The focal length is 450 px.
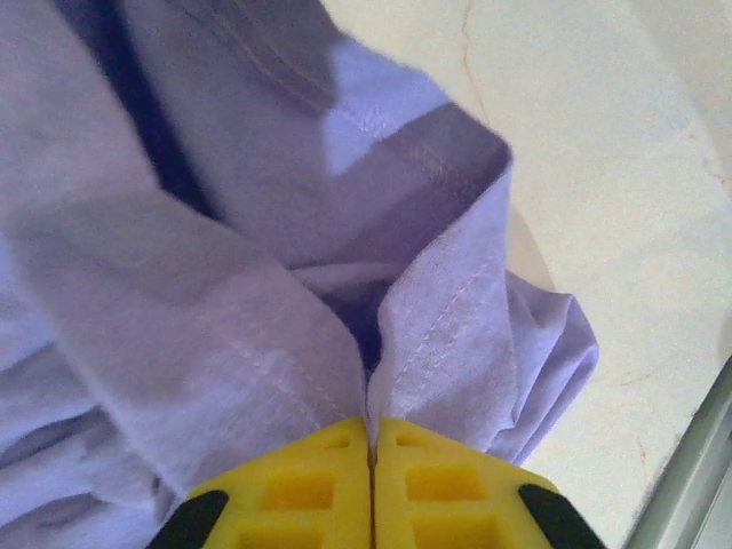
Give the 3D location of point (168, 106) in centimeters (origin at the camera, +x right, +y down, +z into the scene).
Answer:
(-8.3, -7.0, 18.6)

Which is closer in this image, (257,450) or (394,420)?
(394,420)

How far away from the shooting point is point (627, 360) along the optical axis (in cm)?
27.3

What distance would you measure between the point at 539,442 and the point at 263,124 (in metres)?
0.21

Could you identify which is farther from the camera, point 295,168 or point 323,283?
point 295,168

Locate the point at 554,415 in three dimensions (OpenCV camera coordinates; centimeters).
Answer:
(10.3, 7.8, 24.5)

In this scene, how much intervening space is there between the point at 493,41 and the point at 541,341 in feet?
0.75

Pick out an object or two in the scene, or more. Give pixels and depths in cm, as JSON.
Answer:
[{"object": "inside-out t-shirt", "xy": [230, 287], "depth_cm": 13.2}]

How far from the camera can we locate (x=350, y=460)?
0.239ft

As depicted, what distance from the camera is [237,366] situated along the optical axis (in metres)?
0.12

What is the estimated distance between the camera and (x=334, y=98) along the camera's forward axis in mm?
204

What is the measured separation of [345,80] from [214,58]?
59 mm

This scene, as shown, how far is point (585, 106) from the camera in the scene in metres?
0.33

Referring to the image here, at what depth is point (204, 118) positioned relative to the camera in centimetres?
18.6

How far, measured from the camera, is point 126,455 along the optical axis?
0.524 ft

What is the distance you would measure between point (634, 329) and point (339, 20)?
0.28 meters

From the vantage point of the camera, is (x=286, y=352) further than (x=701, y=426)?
No

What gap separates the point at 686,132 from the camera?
0.34 m
